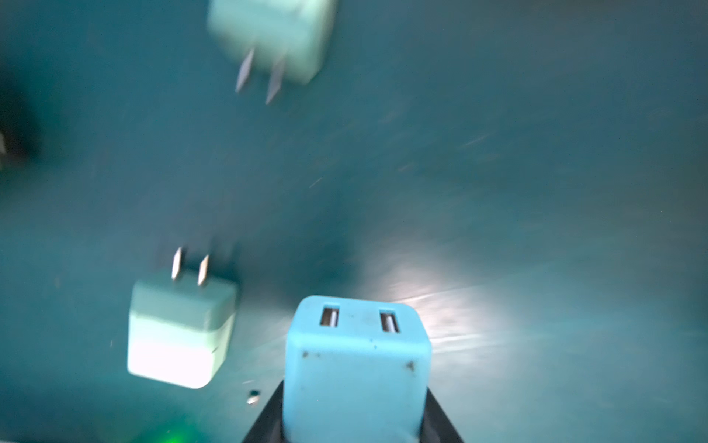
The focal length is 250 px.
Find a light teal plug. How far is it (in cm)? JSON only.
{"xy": [356, 368], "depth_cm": 7.3}
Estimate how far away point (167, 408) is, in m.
0.16
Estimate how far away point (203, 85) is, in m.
0.12
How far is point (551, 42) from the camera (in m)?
0.12
